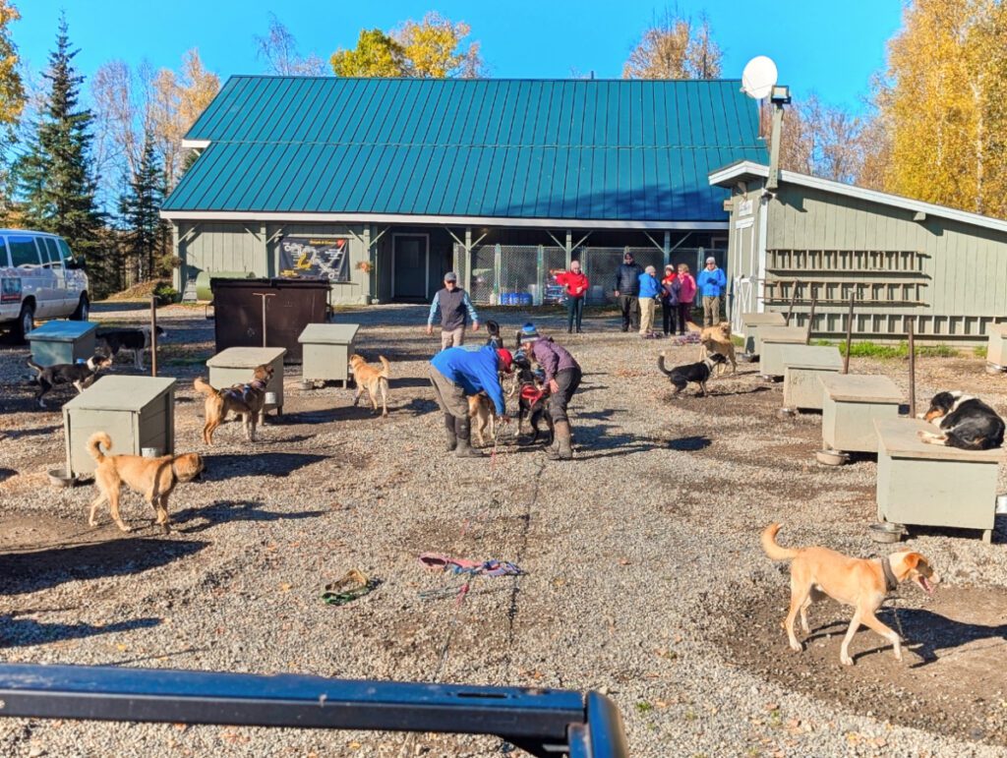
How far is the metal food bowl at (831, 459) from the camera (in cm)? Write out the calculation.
Endpoints: (815, 455), (848, 458)
Actual size ≈ 35.5 cm
Apparent size = √((848 - 815)² + (458 - 455)²) = 33 px
Focal length ≈ 1100 px
Depth = focal length · actual size / apparent size = 1100 · 35.5 / 33 = 1183.3 cm
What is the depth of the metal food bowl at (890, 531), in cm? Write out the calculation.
Endpoints: (869, 533), (906, 533)
Actual size ≈ 29.6 cm
Apparent size = 906 - 869 = 37 px
Depth = focal length · actual size / apparent size = 1100 · 29.6 / 37 = 880.0 cm
